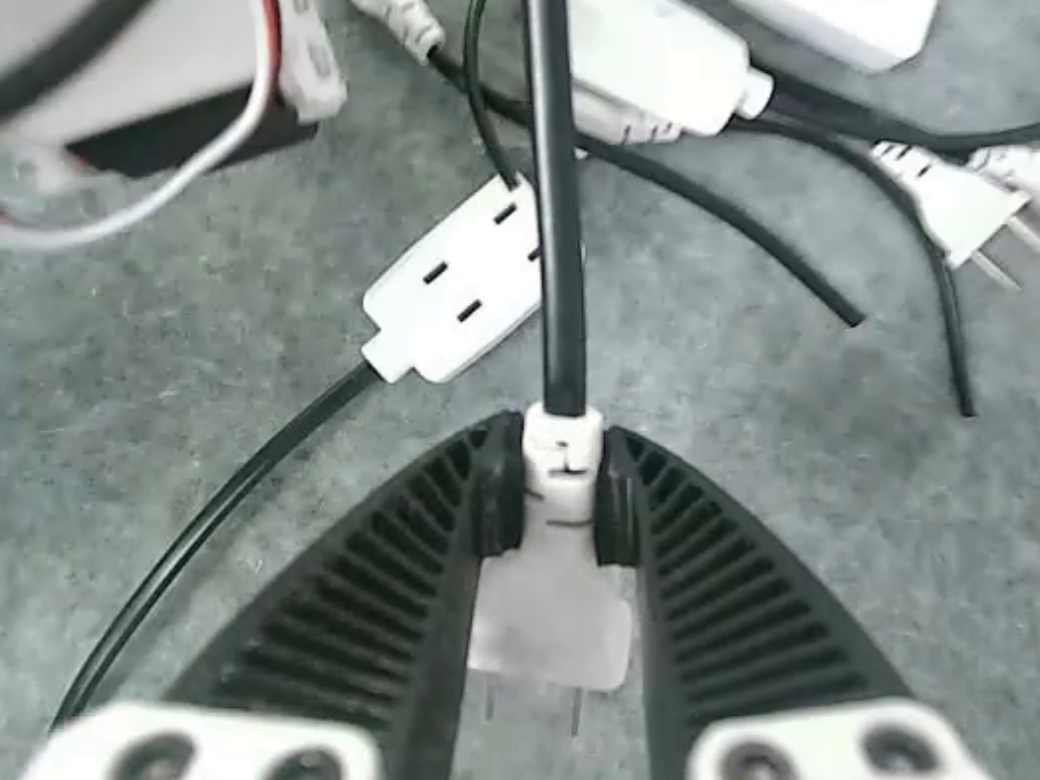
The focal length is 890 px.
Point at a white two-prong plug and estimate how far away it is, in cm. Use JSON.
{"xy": [967, 209], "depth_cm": 23.3}
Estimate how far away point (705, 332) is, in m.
0.238
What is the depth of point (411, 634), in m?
0.089
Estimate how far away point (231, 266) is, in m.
0.227
